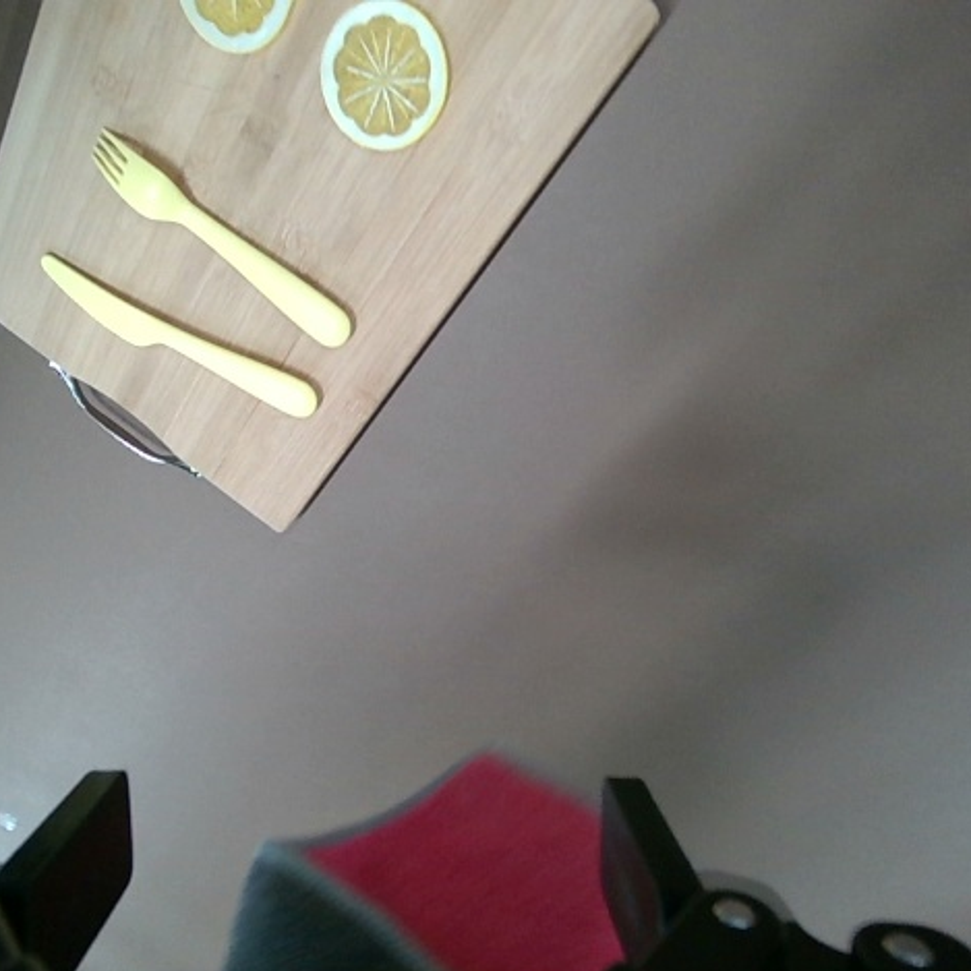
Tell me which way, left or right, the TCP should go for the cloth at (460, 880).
right
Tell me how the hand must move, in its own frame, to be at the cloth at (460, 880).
20 mm to the right, 46 mm down, 41 mm forward
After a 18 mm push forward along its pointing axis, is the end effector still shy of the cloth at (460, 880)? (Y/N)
Y
